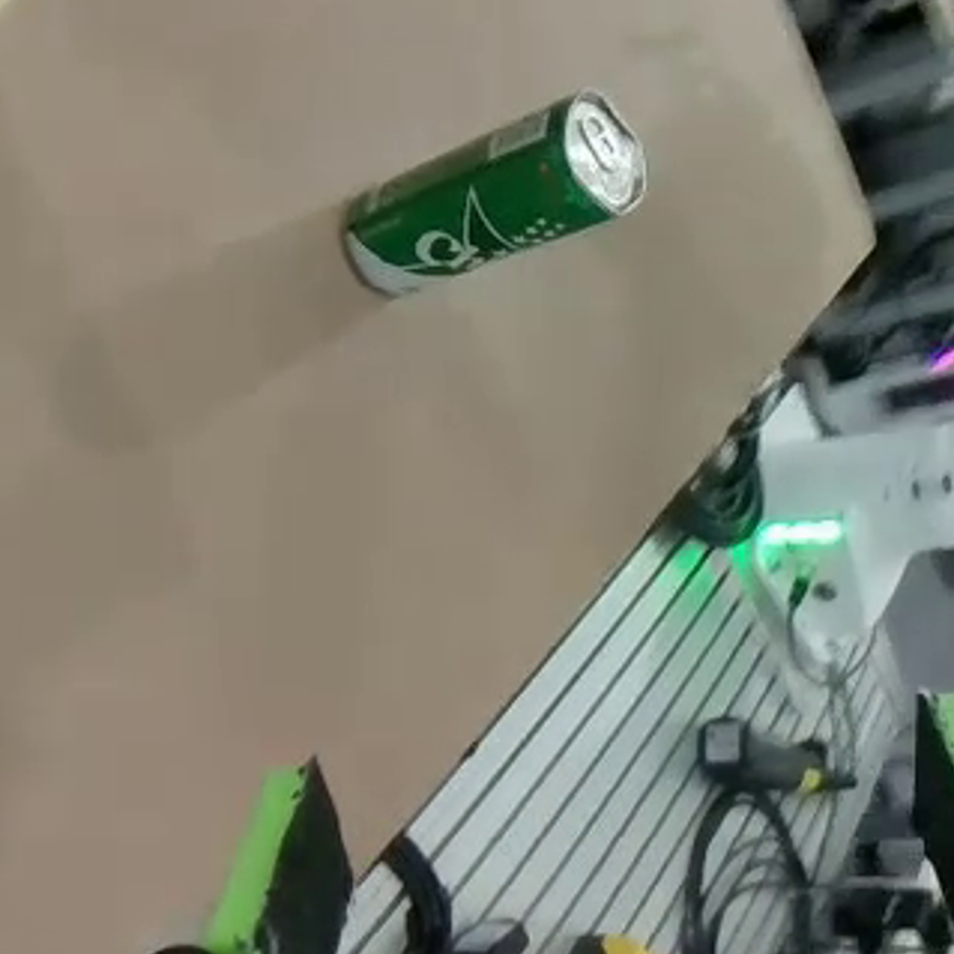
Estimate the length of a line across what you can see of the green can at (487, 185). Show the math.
Real size ≈ 4.7 cm
Edge pixels: (469, 145), (516, 248)
Size in the image = √((516 − 469)² + (248 − 145)²) = 113 px
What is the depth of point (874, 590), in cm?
95.5
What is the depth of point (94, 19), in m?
0.38
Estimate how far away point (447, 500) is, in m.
0.50
